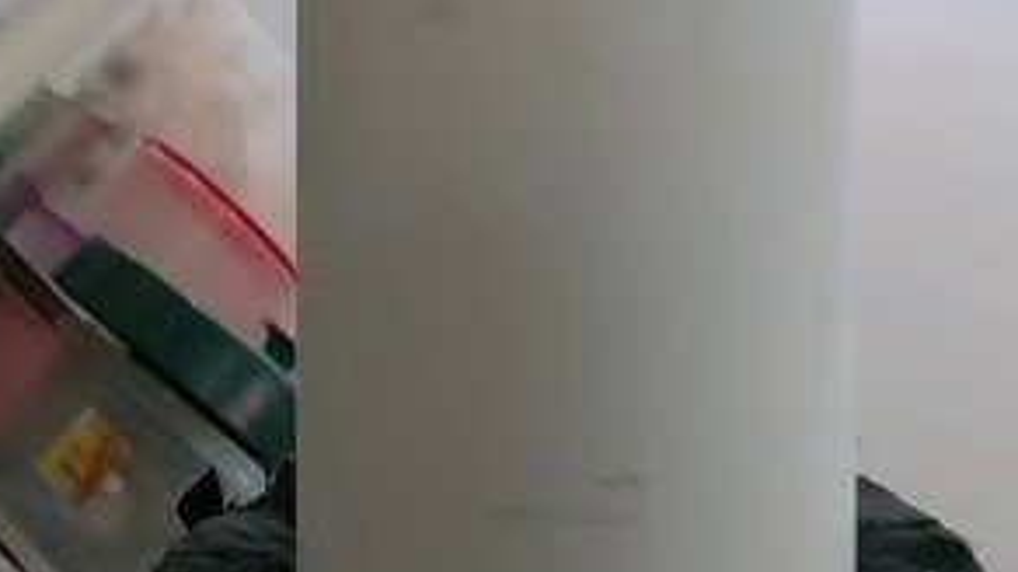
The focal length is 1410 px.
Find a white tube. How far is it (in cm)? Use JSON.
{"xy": [580, 458], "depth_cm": 6.1}
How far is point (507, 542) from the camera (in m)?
0.061
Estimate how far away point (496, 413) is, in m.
0.061
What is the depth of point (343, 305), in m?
0.067
